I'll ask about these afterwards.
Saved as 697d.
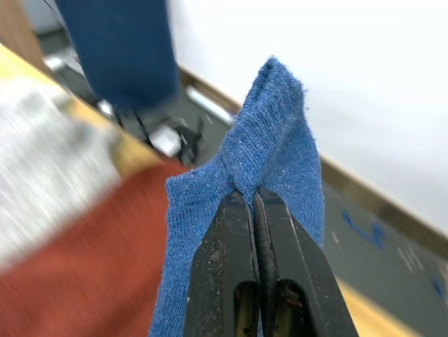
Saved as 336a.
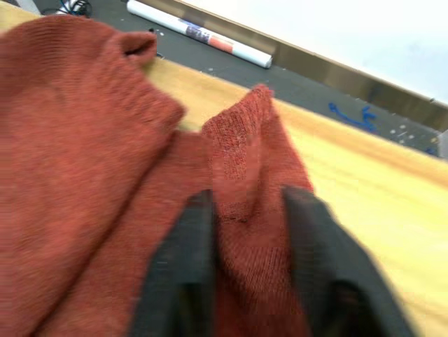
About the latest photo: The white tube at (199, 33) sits 0.975 m from the camera.
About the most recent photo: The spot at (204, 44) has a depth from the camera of 0.979 m.
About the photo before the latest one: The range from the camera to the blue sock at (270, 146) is 0.108 m.
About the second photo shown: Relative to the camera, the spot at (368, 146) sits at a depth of 0.129 m.
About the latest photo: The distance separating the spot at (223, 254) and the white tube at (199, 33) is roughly 1.028 m.
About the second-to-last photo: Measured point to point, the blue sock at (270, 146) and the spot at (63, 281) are 0.155 m apart.
